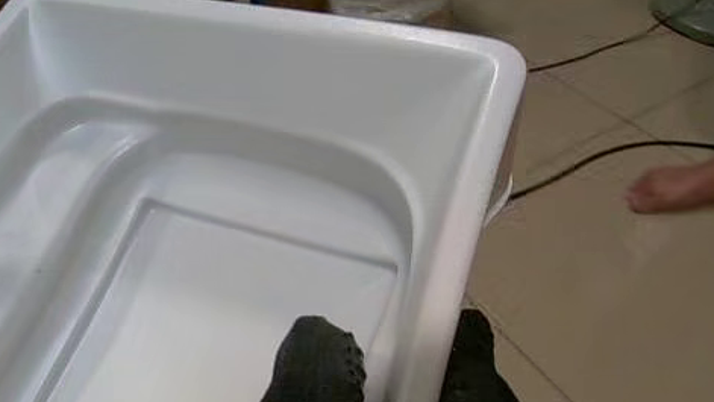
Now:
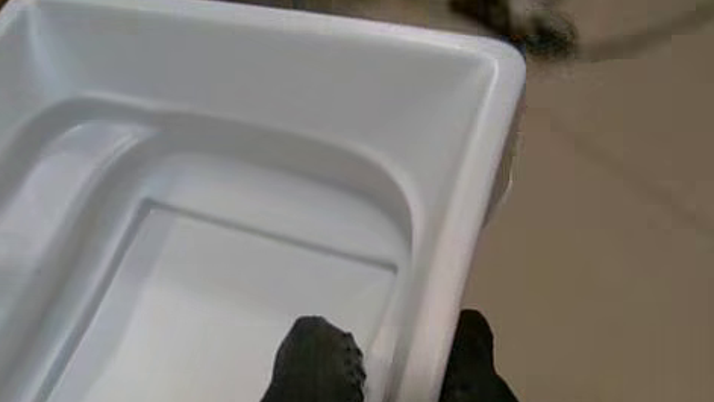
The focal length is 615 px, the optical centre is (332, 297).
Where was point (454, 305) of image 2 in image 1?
moved
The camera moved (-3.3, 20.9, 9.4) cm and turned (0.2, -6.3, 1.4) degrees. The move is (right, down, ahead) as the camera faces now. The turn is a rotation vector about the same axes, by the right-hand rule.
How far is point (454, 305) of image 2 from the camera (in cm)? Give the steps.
Same point in image 1: it moved, so can't triangulate
Estimated depth ≈ 8.0 cm
